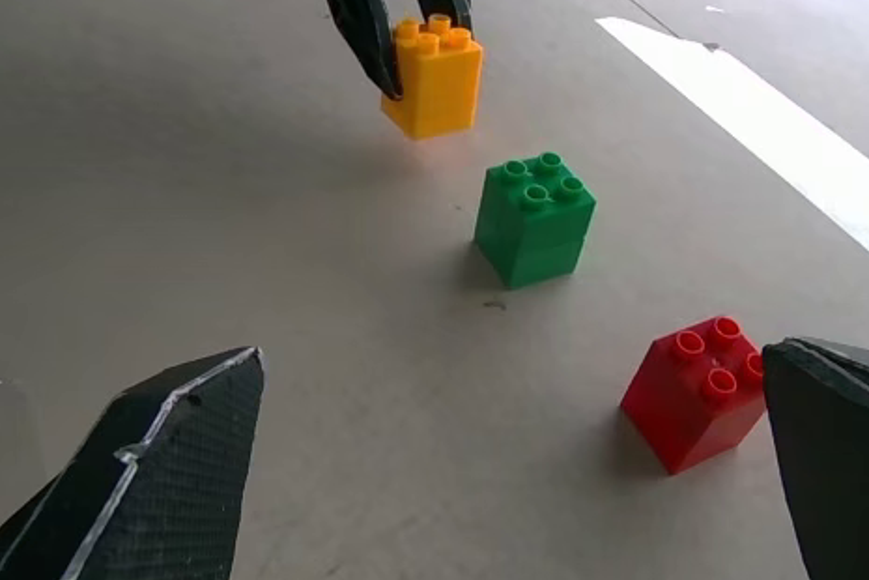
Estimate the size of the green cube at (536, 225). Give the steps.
Actual size ≈ 4.7 cm
Endpoints: (518, 159), (551, 278)
Size in pixels = √((551 - 518)² + (278 - 159)²) = 123 px
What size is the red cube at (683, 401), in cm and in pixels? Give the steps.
Actual size ≈ 4.5 cm
Endpoints: (642, 433), (754, 349)
Size in pixels = √((754 - 642)² + (433 - 349)²) = 140 px
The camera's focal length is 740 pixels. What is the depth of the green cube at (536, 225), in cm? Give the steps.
Distance = focal length · actual size / size in pixels = 740 · 4.7 / 123 = 28.3 cm
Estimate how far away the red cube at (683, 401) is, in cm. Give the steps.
Distance = focal length · actual size / size in pixels = 740 · 4.5 / 140 = 23.8 cm
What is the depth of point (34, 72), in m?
0.34
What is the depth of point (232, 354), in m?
0.10
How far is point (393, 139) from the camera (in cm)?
33.3
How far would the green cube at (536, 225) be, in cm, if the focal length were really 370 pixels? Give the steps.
Distance = focal length · actual size / size in pixels = 370 · 4.7 / 123 = 14.1 cm
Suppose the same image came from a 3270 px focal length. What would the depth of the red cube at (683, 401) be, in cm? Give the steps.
Distance = focal length · actual size / size in pixels = 3270 · 4.5 / 140 = 105.1 cm
